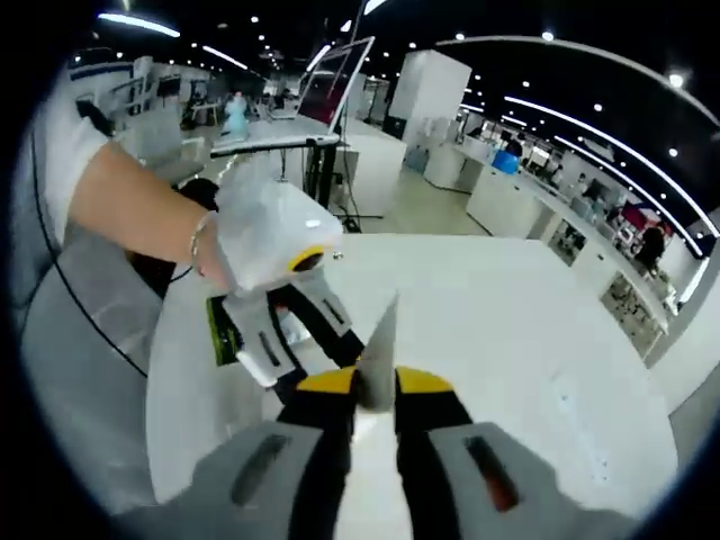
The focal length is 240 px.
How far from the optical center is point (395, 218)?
2279 mm

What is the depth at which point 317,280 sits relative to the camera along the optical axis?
19.7 cm

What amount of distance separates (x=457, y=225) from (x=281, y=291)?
258.9cm

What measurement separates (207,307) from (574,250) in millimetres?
4242

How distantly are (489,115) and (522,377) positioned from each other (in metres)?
6.268

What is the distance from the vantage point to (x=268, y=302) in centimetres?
15.7

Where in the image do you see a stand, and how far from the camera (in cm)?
(326, 174), 69.1 cm

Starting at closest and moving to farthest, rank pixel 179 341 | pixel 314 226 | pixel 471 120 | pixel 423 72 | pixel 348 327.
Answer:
pixel 314 226, pixel 348 327, pixel 179 341, pixel 423 72, pixel 471 120

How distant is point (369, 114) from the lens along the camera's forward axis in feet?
15.648

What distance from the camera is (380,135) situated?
1.870 metres

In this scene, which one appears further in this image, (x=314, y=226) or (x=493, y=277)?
(x=493, y=277)

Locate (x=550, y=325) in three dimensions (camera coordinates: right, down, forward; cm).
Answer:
(39.8, 13.6, 40.3)

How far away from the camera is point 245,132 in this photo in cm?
37.5

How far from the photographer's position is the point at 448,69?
316.0cm

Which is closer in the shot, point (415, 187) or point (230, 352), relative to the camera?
point (230, 352)

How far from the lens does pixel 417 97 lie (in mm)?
3492

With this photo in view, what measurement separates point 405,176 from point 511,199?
1867mm

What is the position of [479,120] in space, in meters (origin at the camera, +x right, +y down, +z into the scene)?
(2.611, -3.500, 4.527)
